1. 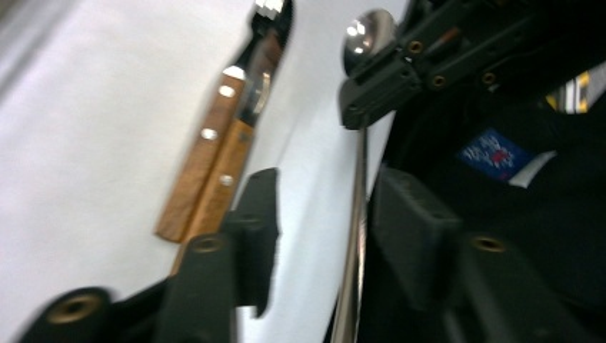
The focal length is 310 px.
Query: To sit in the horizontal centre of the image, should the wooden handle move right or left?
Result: Right.
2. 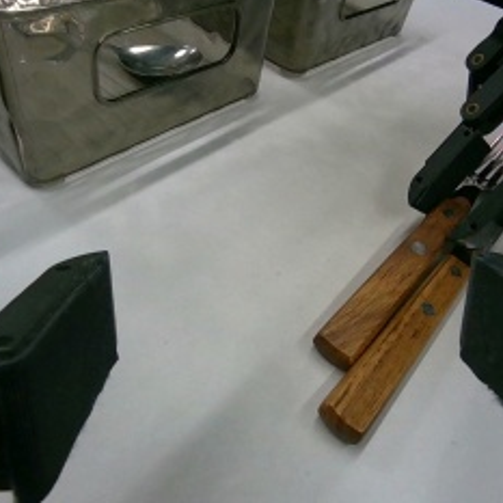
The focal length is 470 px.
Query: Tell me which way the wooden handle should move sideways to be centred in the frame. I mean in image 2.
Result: Left.
